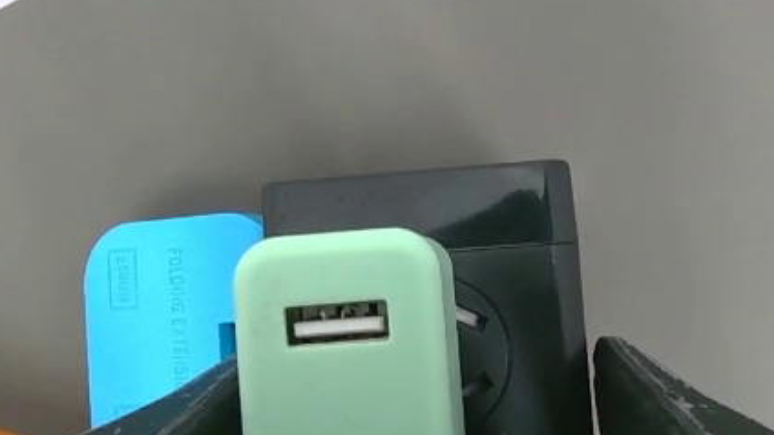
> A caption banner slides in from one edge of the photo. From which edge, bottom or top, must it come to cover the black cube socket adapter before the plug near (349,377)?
Top
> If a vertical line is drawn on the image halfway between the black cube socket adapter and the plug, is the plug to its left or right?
Left
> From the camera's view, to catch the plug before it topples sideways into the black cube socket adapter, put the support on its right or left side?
Right
